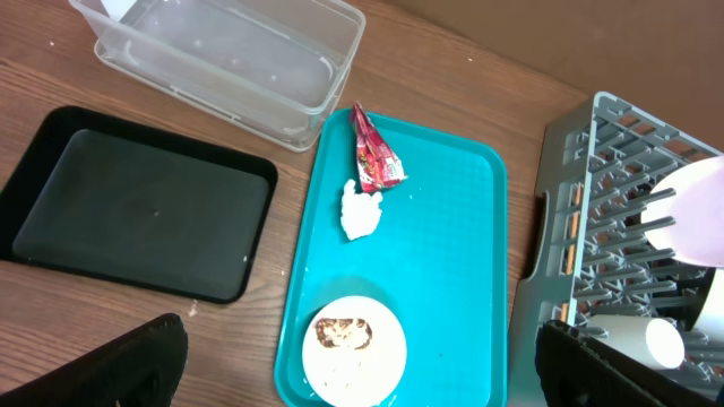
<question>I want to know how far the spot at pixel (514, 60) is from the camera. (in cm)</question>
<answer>Roughly 70.2 cm from the viewpoint.</answer>
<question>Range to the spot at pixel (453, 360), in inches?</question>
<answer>That's 19.2 in.</answer>
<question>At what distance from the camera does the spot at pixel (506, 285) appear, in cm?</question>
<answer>Looks like 53.2 cm.</answer>
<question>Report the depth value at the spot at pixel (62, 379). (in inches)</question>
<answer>That's 2.4 in.</answer>
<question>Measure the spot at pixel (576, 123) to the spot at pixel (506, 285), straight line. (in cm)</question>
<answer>Estimated: 29.2 cm.</answer>
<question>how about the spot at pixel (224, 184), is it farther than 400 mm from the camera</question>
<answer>Yes</answer>
